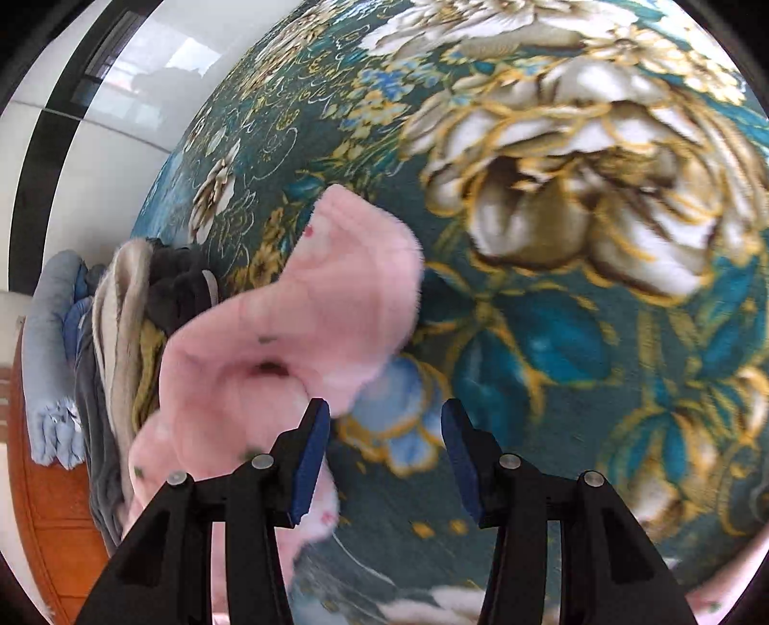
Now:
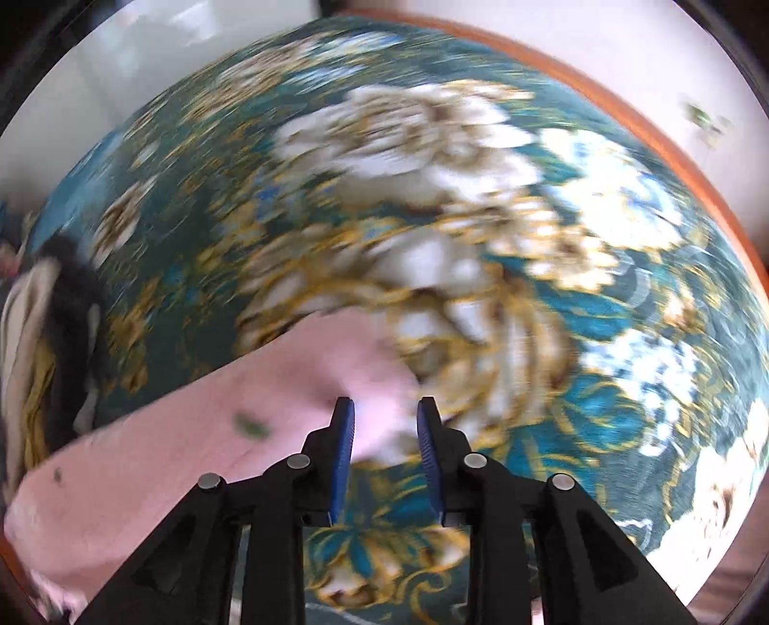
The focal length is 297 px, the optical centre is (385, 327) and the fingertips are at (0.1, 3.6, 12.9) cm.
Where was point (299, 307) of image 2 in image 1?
[497, 142]
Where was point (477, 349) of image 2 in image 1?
[698, 149]
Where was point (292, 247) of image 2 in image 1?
[450, 101]
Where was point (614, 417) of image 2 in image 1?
out of view
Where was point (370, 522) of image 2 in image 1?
[683, 387]
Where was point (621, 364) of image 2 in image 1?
out of view
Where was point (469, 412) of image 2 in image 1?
[725, 215]
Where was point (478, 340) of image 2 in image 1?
[693, 140]
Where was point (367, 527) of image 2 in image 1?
[682, 396]
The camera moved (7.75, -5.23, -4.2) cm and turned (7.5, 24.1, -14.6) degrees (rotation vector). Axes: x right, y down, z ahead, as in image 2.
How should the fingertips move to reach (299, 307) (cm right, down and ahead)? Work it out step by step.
Match in image 1: (497, 142)
Lens distortion: too large to triangulate
Depth by eye: about 19.1 cm
Right of the camera: about -5.8 cm
Down from the camera: about -1.3 cm
Offset = (right, down, depth) - fingertips = (-5.8, -1.3, 19.1) - (0.1, 3.6, 12.9) = (-5.9, -4.9, 6.2) cm
If I closed now, would that point be between the fingertips? no
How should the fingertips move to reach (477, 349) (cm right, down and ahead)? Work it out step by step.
Match in image 1: (698, 149)
Lens distortion: too large to triangulate
Depth by eye: about 17.3 cm
Right of the camera: about 5.6 cm
Down from the camera: about 1.3 cm
Offset = (right, down, depth) - fingertips = (5.6, 1.3, 17.3) - (0.1, 3.6, 12.9) = (5.5, -2.3, 4.4) cm
If I closed now, would that point be between the fingertips? no
